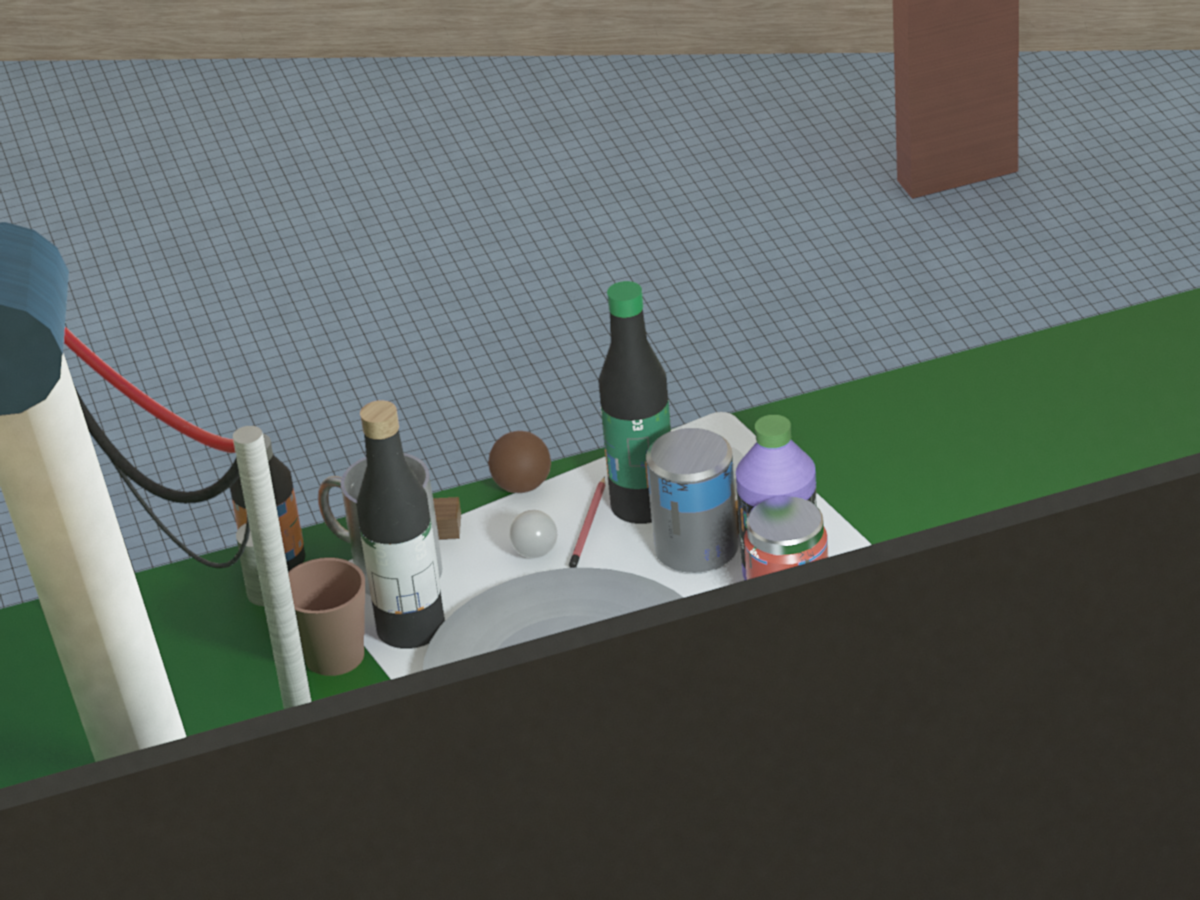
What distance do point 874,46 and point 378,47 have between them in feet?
2.765

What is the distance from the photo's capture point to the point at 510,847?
6.959 ft

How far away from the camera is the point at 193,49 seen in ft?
17.510

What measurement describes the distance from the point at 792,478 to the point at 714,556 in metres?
0.124

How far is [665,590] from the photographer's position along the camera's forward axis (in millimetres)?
2667

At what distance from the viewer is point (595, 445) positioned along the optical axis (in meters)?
4.380

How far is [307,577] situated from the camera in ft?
8.651

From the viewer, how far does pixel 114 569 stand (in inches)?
81.83

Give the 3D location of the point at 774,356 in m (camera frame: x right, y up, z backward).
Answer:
(0.254, 0.136, -4.517)

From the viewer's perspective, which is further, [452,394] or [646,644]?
[452,394]

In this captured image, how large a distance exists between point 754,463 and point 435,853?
623mm

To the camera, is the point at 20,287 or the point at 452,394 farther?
the point at 452,394

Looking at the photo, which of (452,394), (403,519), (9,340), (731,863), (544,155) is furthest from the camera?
(544,155)

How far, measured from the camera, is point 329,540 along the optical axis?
9.128ft

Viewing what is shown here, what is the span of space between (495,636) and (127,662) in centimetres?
58.1

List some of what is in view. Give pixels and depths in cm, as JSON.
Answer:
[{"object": "bottle", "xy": [397, 537], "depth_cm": 258.1}, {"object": "cup", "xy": [329, 614], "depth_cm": 258.1}]

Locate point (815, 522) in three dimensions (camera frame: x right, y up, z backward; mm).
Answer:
(178, -60, -2568)

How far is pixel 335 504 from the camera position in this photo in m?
4.319
